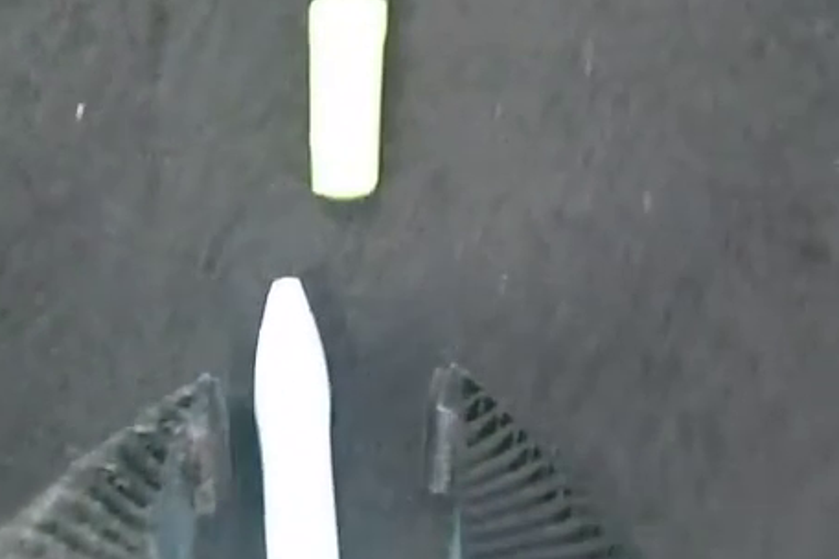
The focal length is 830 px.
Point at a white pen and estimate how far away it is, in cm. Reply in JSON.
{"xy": [295, 510], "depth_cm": 12.5}
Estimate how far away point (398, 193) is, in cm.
12.8
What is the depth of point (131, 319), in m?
0.130
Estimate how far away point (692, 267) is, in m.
0.133
